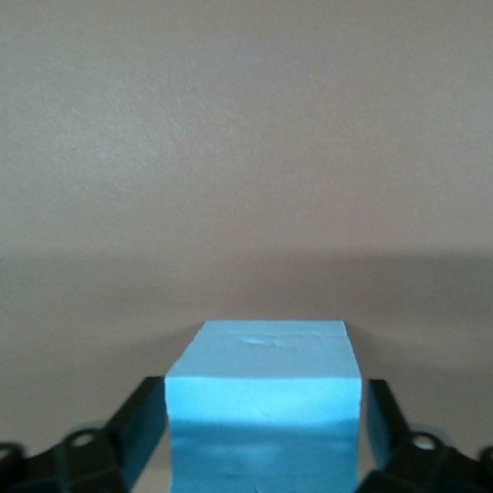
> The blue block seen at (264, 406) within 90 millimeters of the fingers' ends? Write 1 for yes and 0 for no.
1
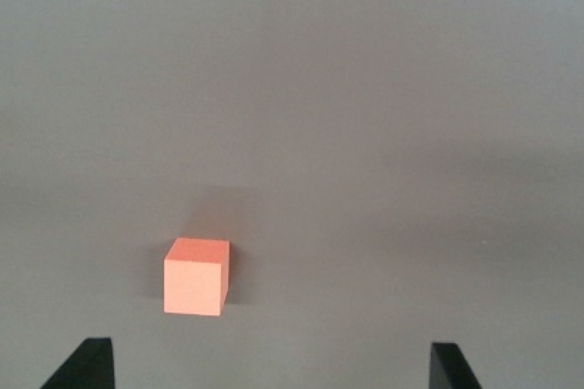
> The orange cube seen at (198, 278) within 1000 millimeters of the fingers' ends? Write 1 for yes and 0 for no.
1
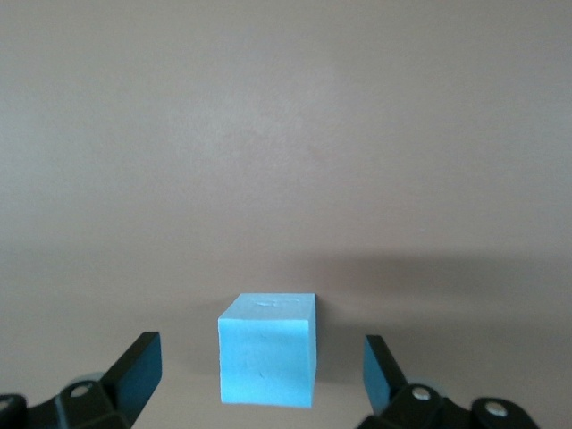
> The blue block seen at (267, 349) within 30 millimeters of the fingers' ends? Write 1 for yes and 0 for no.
0
